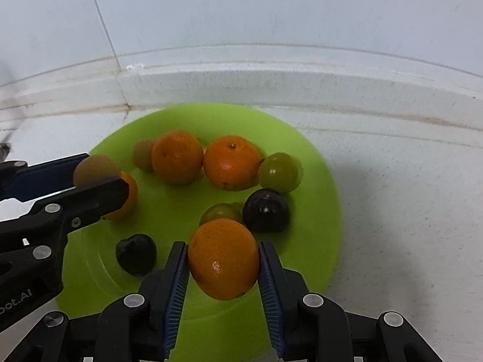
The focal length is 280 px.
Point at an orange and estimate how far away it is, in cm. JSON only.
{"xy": [224, 258], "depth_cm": 10.2}
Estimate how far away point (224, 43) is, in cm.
23.4
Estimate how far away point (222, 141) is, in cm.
19.0
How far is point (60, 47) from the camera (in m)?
0.257
